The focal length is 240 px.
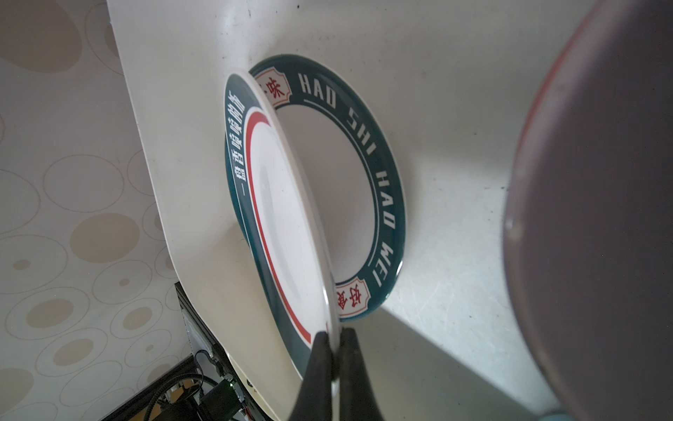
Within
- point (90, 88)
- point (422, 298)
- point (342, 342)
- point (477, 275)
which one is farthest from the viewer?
point (90, 88)

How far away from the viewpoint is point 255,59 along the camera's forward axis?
182 millimetres

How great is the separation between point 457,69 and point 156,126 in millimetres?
205

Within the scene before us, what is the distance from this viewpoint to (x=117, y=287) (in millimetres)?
529

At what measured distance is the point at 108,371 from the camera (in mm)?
573

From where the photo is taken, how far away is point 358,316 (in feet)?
0.55

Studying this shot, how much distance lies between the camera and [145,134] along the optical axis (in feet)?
0.58

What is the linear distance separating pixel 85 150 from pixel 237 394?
50.8 centimetres

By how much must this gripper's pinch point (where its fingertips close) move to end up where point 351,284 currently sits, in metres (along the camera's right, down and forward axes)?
(0.012, -0.001, 0.069)

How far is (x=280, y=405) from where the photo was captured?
0.524ft

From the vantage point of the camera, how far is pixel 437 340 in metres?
0.15

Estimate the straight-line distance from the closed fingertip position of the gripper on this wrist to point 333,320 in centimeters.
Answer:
1.6

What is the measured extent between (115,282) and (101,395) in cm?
29.5

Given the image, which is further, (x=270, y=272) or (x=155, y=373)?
(x=155, y=373)

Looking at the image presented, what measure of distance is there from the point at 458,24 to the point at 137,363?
906 mm

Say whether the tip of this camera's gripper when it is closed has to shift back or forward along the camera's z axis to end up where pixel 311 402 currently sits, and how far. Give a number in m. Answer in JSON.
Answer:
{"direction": "back", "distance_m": 0.034}

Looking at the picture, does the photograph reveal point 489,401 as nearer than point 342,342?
No

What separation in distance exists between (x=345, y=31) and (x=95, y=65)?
0.51 meters

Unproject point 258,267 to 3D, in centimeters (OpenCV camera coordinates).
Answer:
(-7.0, 5.0, 21.2)

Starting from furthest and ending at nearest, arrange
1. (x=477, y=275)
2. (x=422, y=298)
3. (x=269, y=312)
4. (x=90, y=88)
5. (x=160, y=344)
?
(x=160, y=344) > (x=90, y=88) > (x=269, y=312) > (x=422, y=298) > (x=477, y=275)

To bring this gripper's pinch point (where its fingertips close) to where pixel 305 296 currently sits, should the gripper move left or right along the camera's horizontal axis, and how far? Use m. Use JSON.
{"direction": "left", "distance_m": 0.019}

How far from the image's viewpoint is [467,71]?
0.318ft

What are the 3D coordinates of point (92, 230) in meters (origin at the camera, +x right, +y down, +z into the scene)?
(-0.482, 0.040, 0.462)

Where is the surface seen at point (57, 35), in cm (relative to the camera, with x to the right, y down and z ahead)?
(-42.4, -24.5, 35.7)

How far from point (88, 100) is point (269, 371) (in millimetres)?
524

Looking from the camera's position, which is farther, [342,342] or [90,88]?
[90,88]

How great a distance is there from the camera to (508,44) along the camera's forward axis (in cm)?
8.7
